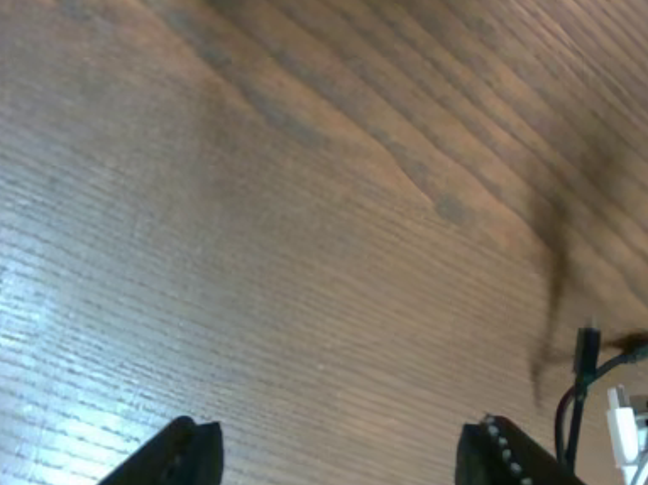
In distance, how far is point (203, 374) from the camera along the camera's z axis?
0.742ft

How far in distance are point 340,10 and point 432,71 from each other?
0.148ft

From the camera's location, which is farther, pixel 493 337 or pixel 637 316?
pixel 637 316

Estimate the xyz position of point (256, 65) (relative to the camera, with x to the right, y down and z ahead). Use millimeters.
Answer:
(-25, -66, 205)

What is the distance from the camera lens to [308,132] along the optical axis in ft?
0.712

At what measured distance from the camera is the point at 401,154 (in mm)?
231

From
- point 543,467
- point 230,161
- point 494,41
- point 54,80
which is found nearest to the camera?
point 543,467

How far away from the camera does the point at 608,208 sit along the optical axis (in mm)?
270

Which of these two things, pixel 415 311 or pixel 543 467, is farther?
pixel 415 311

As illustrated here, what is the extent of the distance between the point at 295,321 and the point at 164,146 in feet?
0.288

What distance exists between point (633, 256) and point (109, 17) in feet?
0.875

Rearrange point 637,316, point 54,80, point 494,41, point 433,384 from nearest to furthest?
point 54,80, point 494,41, point 433,384, point 637,316

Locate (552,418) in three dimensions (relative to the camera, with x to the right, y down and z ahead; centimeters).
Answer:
(12.5, 9.6, 29.2)

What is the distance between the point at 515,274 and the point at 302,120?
0.128 metres

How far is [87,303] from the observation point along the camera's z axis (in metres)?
0.206

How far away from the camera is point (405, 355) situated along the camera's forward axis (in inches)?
9.97

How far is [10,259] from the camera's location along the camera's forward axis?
195 mm

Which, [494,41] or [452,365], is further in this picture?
[452,365]

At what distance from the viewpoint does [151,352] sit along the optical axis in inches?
8.57

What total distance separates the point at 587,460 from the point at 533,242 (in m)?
0.143

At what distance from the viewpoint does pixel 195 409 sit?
22.8 cm

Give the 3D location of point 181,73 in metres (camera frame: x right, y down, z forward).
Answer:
(-0.050, -0.060, 0.199)

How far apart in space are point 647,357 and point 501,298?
0.363ft
